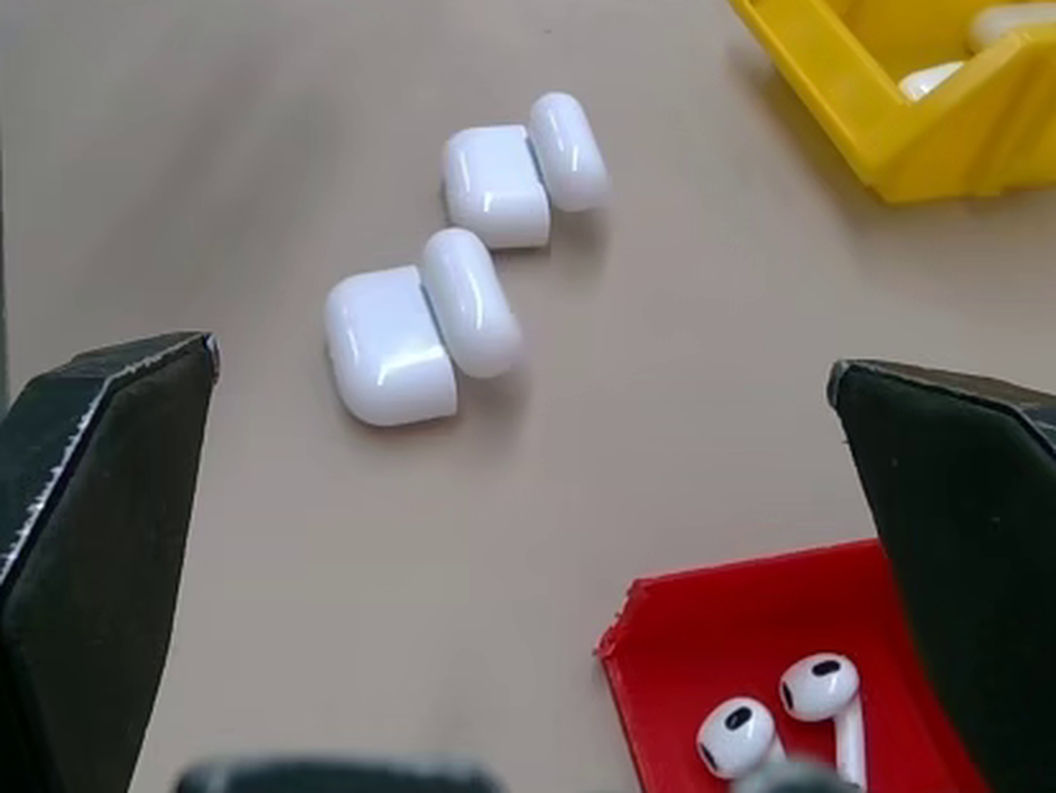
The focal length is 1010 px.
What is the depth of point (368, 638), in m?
0.232
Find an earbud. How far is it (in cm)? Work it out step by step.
Location: (738, 740)
Edge pixels: (699, 753), (774, 721)
Apparent span = √((774 - 699)² + (753 - 721)²) = 82 px
Physical span ≈ 1.7 cm
Depth = focal length · physical span / apparent span = 1010 · 1.7 / 82 = 20.9 cm
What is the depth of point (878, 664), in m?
0.228
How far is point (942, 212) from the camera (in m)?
0.353
